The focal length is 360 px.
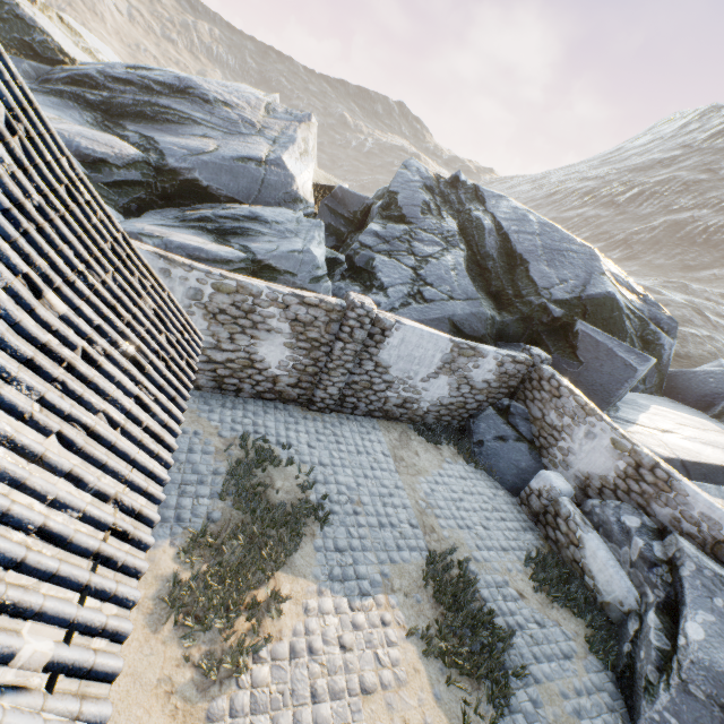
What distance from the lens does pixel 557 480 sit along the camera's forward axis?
29.8 feet

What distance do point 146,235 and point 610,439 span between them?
43.8 feet

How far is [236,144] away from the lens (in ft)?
50.8

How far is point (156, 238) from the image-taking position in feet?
33.9

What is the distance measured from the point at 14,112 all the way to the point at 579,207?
9438 centimetres

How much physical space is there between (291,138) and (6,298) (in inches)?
701

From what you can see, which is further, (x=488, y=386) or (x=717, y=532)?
(x=488, y=386)

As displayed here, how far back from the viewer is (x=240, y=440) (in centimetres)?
773

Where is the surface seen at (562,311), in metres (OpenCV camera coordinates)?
(6.96, -1.74, 12.54)

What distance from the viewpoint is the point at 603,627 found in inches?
282

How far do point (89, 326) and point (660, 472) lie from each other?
10.3 meters

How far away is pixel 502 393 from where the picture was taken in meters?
11.2

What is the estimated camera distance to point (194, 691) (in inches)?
167

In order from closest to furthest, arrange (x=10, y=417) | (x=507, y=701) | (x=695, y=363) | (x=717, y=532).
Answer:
1. (x=10, y=417)
2. (x=507, y=701)
3. (x=717, y=532)
4. (x=695, y=363)

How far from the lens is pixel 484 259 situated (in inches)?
579

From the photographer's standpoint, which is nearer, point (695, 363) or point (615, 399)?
point (615, 399)

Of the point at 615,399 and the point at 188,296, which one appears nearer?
the point at 188,296

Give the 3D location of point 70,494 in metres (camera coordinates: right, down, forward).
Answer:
(-1.79, 0.82, 2.23)

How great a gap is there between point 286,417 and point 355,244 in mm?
8144

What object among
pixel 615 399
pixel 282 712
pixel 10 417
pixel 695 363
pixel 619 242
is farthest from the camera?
pixel 619 242

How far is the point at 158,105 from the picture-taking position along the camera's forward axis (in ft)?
52.0

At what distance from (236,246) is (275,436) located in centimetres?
661

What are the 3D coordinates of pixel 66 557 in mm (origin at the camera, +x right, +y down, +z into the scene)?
(-1693, 1117, 2072)
